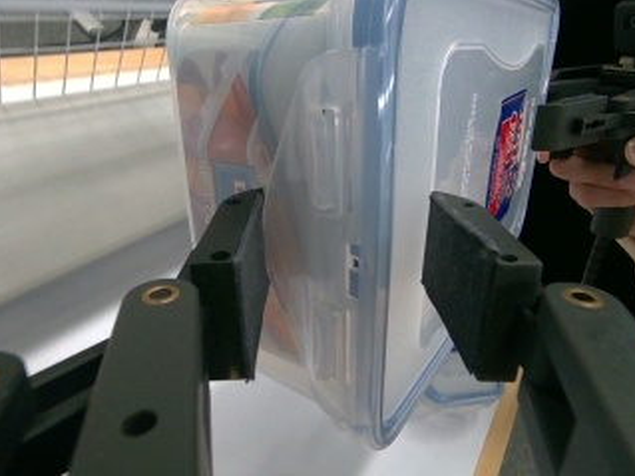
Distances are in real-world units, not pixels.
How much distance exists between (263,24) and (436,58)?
0.185 feet

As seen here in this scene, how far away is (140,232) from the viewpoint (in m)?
0.327

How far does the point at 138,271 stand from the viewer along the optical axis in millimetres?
319

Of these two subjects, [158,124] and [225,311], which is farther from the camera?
[158,124]

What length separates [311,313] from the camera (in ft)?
0.466

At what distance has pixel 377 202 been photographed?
11.4 centimetres

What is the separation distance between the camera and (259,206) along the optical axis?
12.1 cm

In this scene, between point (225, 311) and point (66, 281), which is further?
point (66, 281)

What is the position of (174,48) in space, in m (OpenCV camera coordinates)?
(-0.047, -0.062, 0.141)

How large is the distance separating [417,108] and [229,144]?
60 millimetres

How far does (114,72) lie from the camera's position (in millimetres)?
428

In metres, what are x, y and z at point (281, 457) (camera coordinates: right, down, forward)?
(-0.024, 0.145, 0.285)

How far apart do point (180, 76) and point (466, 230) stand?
10.6cm

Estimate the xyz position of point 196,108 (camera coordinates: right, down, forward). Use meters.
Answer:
(-0.041, -0.043, 0.145)

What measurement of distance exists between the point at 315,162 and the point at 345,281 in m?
0.036

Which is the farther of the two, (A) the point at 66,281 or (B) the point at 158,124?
(B) the point at 158,124

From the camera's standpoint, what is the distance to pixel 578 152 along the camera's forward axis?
28.1 cm

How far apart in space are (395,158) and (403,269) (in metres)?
0.042

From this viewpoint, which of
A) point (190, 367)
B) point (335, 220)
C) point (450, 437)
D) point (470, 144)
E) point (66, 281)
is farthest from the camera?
point (450, 437)

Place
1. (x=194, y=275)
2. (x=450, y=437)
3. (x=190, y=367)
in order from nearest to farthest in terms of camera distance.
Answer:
(x=190, y=367)
(x=194, y=275)
(x=450, y=437)

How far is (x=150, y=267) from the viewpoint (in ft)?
1.067

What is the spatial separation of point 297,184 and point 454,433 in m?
0.329

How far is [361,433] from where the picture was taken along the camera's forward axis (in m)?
0.151
